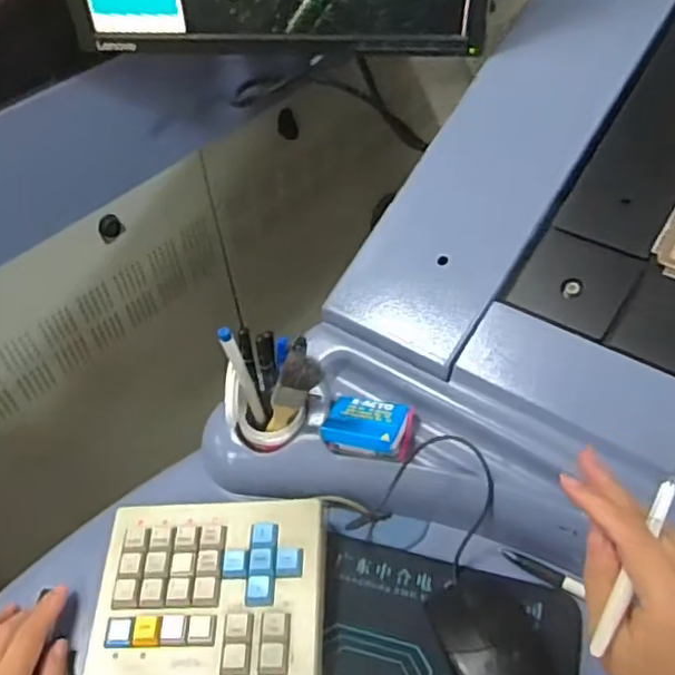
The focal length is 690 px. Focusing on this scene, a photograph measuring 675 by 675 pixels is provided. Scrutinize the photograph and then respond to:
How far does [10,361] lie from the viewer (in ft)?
2.948

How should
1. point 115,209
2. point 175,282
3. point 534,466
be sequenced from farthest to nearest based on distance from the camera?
point 175,282 → point 115,209 → point 534,466

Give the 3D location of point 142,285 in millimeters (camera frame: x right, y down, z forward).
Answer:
(-286, -75, 1010)

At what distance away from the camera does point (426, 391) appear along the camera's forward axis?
0.546 metres

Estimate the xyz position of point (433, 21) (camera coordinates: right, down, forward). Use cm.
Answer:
(8.6, -28.2, 62.5)

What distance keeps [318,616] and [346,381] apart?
18.4cm

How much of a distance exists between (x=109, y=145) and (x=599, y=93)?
0.510 meters

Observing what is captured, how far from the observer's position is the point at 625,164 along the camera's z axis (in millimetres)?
552

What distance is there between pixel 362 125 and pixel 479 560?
846 mm

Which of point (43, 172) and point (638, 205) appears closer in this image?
point (638, 205)

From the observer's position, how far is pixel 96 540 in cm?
55.1

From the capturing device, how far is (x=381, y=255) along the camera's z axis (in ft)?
1.938

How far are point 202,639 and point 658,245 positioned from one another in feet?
1.411

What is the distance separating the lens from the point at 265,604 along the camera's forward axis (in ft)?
1.527

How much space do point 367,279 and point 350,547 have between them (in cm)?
21.9

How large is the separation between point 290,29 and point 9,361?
0.560m

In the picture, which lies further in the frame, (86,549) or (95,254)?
(95,254)

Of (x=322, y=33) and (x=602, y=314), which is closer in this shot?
(x=602, y=314)

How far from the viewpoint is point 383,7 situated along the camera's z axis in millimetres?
619

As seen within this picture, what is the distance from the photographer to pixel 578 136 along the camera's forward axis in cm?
56.6

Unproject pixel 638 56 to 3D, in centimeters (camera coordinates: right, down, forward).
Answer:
(25.2, -23.5, 58.6)

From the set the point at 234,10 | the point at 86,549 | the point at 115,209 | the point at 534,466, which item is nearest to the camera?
the point at 534,466

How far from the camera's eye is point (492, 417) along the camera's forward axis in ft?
1.688
